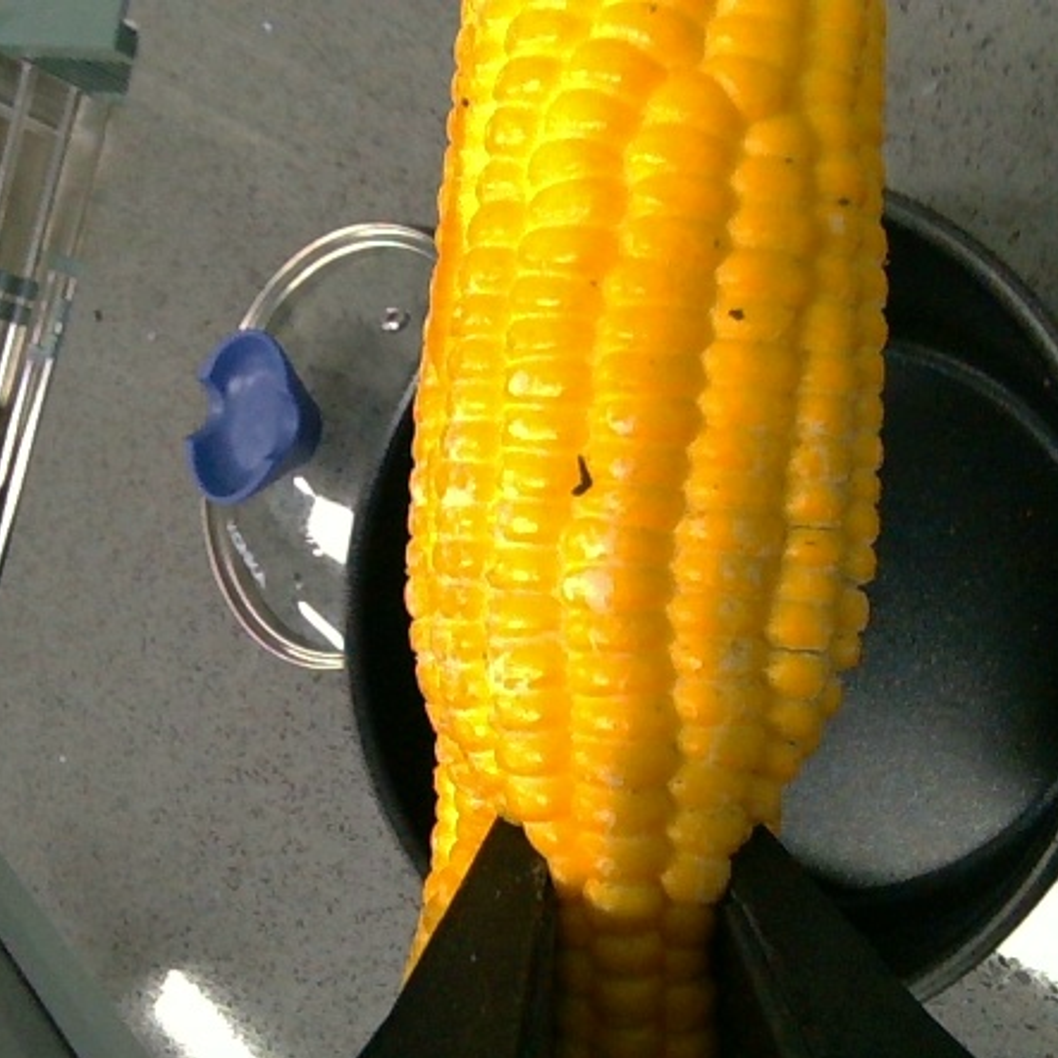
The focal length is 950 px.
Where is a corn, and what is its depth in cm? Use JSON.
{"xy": [643, 524], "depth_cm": 8.0}
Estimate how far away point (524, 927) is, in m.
0.074
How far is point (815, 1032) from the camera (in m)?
0.065
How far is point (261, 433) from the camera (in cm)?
32.4
